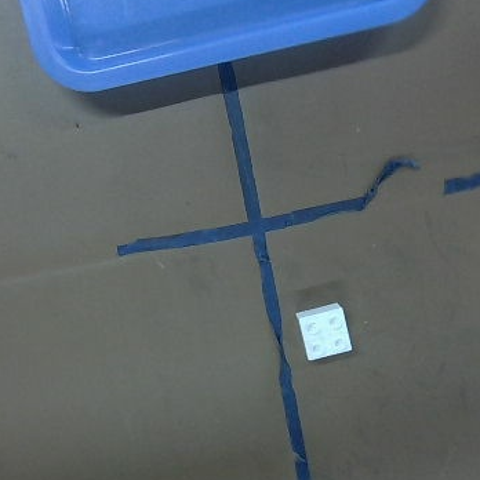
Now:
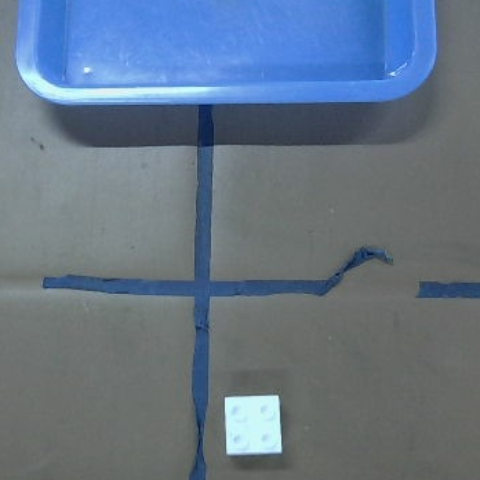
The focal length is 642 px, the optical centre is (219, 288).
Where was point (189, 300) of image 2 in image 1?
[248, 239]
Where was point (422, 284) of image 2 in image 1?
[447, 182]
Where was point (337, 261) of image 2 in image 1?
[370, 177]
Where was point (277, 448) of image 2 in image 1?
[348, 348]
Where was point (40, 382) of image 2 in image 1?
[140, 333]
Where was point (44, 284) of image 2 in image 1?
[119, 252]
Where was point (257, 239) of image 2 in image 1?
[295, 172]
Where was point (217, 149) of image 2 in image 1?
[241, 93]
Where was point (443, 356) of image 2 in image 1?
[470, 240]
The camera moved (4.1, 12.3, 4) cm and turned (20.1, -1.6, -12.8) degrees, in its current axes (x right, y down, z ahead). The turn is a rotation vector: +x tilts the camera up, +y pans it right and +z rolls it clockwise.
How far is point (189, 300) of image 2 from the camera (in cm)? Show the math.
Match in image 1: (248, 239)
Lens distortion: small
Without the rotation = (248, 239) rotated by (-20.1, 1.6, 12.8) degrees = (252, 477)
Parallax in y = 477 - 300 = 177 px
Pixels from centre = 477 - 288 = 189 px
Depth = (focal length * move down - pixels from centre * move ahead) / parallax = (642 * 12.3 - 189 * 4) / 177 = (7896.6 - 756) / 177 = 7140.6 / 177 = 40.3 cm
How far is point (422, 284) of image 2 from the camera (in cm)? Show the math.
Match in image 1: (447, 182)
Lens distortion: small
Without the rotation = (447, 182) rotated by (-20.1, 1.6, 12.8) degrees = (464, 465)
Parallax in y = 465 - 284 = 181 px
Pixels from centre = 465 - 288 = 177 px
Depth = (focal length * move down - pixels from centre * move ahead) / parallax = (642 * 12.3 - 177 * 4) / 181 = (7896.6 - 708) / 181 = 7188.6 / 181 = 39.7 cm
